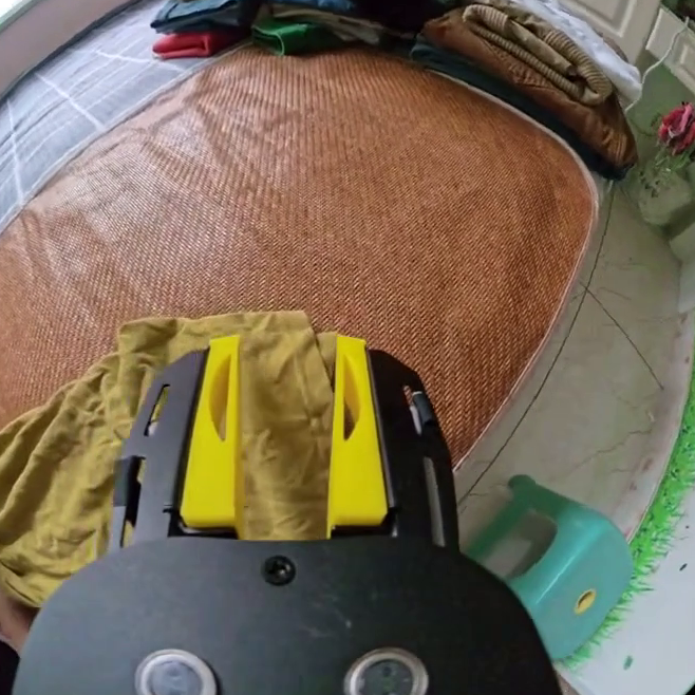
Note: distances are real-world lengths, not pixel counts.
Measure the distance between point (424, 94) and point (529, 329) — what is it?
1.233ft

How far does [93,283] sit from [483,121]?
0.565m

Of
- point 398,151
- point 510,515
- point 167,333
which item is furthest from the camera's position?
point 510,515

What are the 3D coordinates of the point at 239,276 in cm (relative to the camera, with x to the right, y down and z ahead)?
(-10.0, -6.7, 25.8)

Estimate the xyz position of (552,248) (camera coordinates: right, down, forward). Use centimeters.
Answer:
(24.7, -11.2, 29.7)

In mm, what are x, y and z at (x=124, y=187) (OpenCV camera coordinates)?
(-296, -221, 292)

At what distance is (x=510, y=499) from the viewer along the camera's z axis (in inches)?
28.40

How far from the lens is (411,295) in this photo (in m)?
0.260

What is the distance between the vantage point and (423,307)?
25.7 centimetres

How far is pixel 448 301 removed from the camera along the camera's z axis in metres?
0.263

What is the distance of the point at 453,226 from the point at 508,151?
0.186 meters

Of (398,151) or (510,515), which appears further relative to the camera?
(510,515)

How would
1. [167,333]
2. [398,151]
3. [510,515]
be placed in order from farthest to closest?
[510,515], [398,151], [167,333]

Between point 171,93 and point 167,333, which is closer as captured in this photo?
point 167,333

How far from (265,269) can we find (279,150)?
177 mm

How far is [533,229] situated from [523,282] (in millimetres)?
79

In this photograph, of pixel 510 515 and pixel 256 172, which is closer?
pixel 256 172

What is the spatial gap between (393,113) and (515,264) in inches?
10.30

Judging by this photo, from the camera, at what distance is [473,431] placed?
24.0cm

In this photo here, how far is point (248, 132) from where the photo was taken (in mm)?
322

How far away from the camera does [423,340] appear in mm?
251

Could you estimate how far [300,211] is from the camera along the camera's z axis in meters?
0.284

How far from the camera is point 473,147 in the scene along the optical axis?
32.1cm
